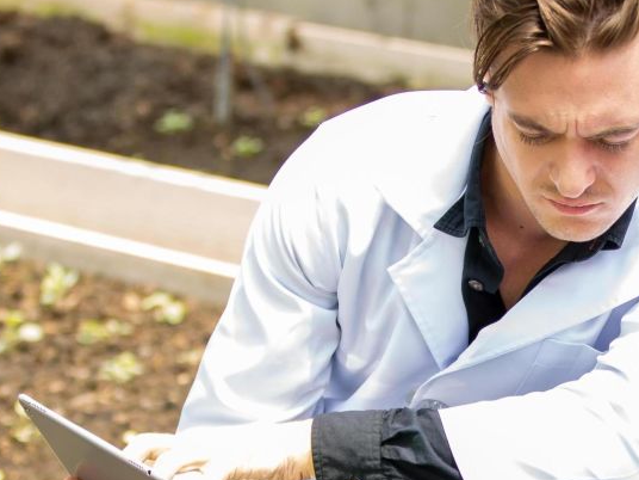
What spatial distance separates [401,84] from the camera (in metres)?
6.22

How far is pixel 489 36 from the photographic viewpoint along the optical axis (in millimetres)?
2358

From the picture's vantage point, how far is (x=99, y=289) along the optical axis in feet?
15.3

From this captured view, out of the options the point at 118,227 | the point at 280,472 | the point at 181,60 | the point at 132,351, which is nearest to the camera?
the point at 280,472

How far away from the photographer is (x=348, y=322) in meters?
2.67

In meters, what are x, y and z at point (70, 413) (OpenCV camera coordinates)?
(-0.54, 0.37, 4.09)

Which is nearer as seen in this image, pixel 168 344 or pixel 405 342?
pixel 405 342

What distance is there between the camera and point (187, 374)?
4241 mm

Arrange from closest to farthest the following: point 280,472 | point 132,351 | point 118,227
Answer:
point 280,472
point 132,351
point 118,227

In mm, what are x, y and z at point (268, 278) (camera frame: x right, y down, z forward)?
(-70, 54, 2646)

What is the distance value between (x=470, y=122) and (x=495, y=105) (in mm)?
225

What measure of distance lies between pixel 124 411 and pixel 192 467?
1691 mm

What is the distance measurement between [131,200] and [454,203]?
2601 millimetres

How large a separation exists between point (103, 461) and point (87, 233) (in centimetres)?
261

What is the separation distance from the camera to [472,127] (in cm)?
266

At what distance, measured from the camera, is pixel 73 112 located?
6.10 m

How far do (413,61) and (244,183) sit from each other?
42.8 inches

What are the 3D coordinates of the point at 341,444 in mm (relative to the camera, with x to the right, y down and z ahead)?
(28, 261, 2420)

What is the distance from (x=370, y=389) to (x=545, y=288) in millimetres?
297

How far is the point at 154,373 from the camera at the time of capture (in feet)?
14.0

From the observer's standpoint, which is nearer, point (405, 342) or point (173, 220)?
point (405, 342)

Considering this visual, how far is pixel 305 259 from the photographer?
8.62ft

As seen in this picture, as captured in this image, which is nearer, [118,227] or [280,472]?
[280,472]
